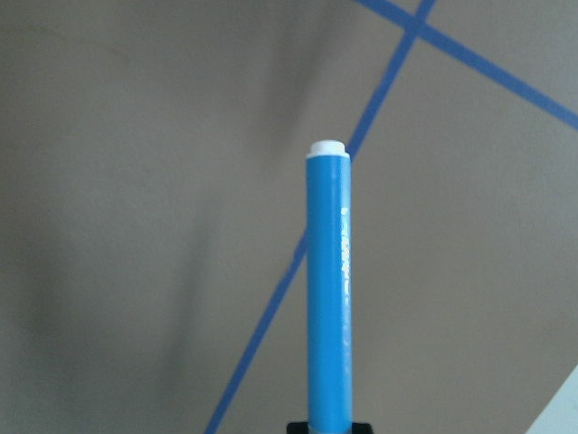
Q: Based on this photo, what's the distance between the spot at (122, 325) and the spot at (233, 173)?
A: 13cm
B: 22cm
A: A
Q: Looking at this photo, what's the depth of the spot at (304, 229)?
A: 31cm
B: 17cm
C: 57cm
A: A
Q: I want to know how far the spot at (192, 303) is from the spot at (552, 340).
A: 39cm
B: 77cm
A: A
